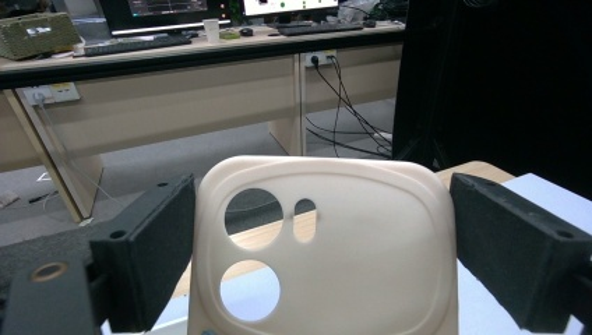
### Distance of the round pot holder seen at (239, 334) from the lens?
Not in frame.

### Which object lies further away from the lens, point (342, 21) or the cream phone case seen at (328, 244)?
Point (342, 21).

